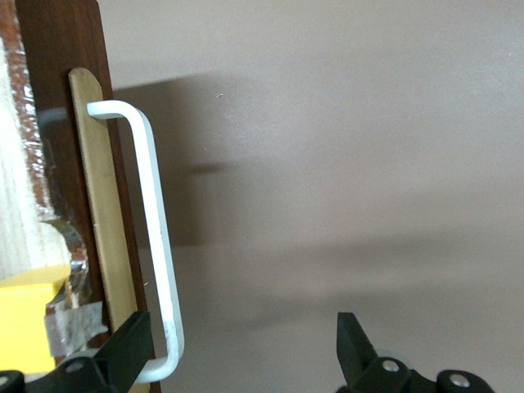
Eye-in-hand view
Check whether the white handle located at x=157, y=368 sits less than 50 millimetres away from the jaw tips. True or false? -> False.
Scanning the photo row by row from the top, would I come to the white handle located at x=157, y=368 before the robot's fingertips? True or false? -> False.
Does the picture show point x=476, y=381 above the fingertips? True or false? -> False.
